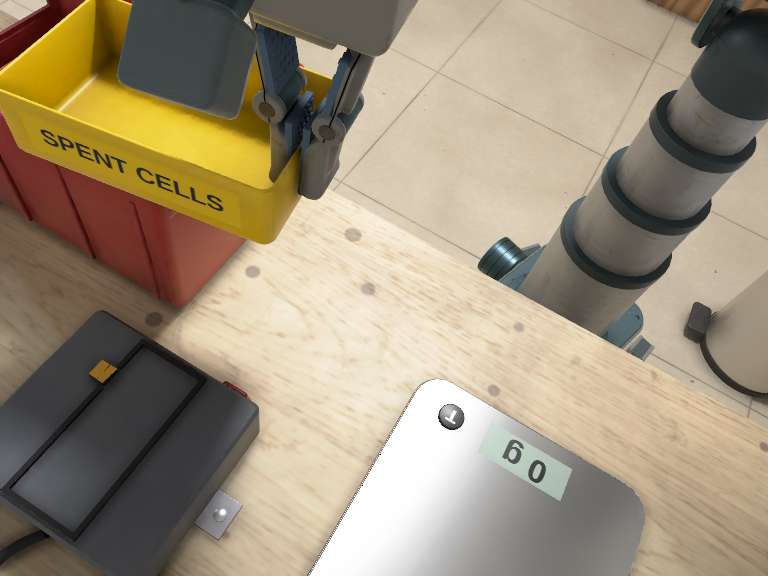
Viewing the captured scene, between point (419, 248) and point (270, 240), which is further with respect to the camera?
point (419, 248)

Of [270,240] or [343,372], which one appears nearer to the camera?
[270,240]

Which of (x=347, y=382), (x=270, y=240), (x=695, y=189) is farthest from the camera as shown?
(x=695, y=189)

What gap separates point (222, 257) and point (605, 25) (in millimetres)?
2334

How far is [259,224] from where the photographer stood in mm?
286

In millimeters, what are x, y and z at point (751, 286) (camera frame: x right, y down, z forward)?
(881, -4, 1489)

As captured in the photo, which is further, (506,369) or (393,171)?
(393,171)

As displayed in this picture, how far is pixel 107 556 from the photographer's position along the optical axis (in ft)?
1.050

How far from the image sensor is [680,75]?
2256 millimetres

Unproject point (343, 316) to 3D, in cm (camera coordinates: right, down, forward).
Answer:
(-3.0, 2.1, 46.4)

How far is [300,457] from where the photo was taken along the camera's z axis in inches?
15.86

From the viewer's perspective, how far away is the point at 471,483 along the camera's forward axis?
1.290 ft

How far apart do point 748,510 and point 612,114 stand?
1.870 m

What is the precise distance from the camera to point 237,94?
15.8cm

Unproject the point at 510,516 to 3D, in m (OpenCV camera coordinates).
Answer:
(0.079, 0.142, 0.386)

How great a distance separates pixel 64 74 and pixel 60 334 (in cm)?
18.2

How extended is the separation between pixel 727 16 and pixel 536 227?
1.126m

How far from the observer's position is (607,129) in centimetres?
202.9

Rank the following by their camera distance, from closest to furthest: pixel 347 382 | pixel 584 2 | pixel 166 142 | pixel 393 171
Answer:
pixel 166 142, pixel 347 382, pixel 393 171, pixel 584 2

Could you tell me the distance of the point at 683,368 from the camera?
1577 mm

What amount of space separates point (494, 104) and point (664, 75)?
0.717m

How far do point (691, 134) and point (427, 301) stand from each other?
0.411 metres

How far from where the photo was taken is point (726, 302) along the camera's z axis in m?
1.716
